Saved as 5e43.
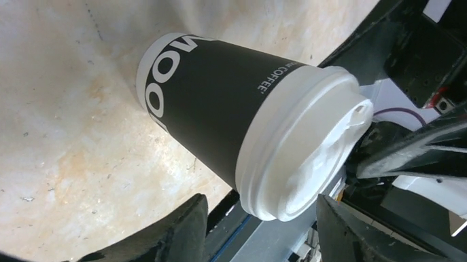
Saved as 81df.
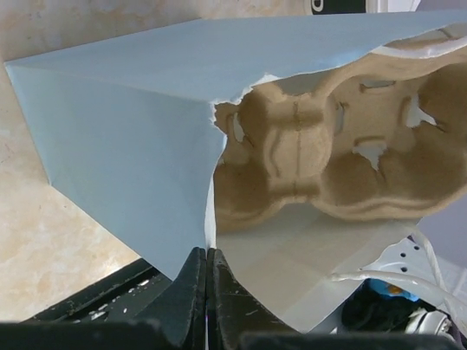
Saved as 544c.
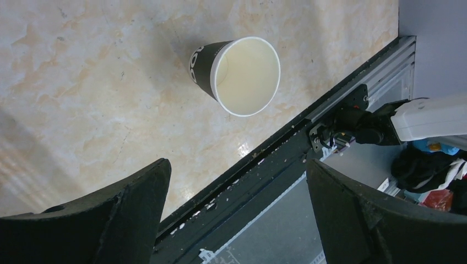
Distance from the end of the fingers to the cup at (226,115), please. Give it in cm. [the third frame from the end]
4.7 cm
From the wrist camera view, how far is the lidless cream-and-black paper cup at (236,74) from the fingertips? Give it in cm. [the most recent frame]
22.3 cm
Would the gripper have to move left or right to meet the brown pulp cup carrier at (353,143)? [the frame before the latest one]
right
